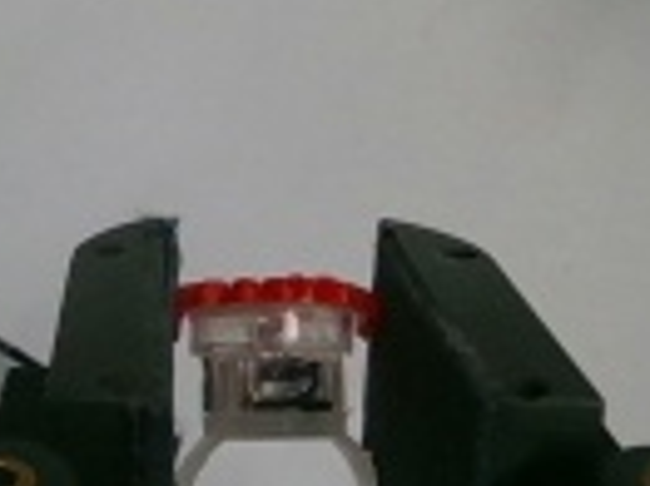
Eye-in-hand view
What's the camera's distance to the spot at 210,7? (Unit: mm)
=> 265 millimetres
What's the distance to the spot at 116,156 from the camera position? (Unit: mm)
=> 234 millimetres
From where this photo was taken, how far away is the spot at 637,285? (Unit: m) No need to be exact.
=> 0.26 metres
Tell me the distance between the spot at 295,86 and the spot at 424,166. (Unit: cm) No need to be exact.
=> 4 centimetres
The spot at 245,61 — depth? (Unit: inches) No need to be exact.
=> 10 inches
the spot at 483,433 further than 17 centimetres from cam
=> no
